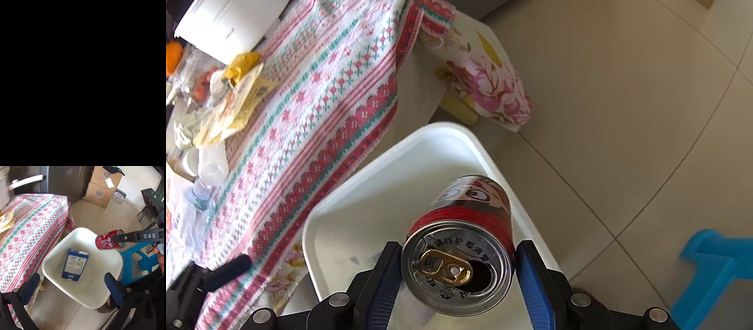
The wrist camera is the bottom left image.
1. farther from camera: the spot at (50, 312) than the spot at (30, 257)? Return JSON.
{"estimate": true}
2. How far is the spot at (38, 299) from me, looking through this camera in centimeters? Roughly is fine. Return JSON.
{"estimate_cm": 33}
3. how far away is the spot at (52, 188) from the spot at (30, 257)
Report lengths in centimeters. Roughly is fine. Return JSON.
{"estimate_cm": 47}
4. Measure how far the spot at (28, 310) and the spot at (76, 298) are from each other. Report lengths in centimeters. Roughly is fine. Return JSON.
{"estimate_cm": 15}
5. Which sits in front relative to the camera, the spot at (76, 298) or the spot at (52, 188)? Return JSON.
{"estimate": "spot at (76, 298)"}
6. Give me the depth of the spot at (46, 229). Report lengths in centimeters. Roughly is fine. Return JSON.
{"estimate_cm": 19}
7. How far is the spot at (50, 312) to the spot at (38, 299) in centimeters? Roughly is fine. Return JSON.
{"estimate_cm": 11}
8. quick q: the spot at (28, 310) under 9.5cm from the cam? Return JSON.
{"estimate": false}
